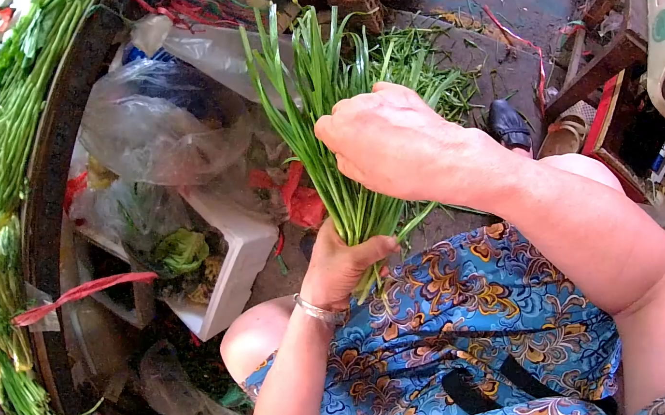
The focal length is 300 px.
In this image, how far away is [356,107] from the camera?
0.200 meters

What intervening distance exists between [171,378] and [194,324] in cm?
42.5

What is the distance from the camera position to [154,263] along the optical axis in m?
0.702

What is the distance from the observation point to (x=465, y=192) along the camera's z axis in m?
0.169

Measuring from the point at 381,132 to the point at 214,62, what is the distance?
1.320 ft

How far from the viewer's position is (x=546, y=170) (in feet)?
0.529

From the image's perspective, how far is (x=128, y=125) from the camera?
54.6cm

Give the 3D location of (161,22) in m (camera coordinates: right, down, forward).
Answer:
(-0.245, -0.263, 0.305)

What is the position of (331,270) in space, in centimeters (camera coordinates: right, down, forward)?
(-0.1, 6.1, 28.5)

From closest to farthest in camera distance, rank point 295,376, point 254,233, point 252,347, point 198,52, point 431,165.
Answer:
point 431,165 < point 295,376 < point 252,347 < point 198,52 < point 254,233

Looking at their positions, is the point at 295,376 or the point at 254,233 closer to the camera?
the point at 295,376

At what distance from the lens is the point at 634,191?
291mm

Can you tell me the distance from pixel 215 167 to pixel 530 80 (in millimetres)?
795

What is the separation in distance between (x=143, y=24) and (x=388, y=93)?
36.3 centimetres

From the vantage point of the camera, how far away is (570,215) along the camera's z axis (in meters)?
0.145

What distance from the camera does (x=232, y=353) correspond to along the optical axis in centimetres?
35.3

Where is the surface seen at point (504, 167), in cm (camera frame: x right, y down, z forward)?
(10.6, -2.7, 16.3)

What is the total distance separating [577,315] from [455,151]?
21.0cm

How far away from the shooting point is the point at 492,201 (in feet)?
0.544

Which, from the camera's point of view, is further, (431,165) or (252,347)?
(252,347)

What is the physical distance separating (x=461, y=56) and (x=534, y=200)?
62.3cm

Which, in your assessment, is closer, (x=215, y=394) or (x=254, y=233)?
(x=254, y=233)

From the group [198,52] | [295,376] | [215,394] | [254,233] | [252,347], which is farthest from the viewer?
[215,394]
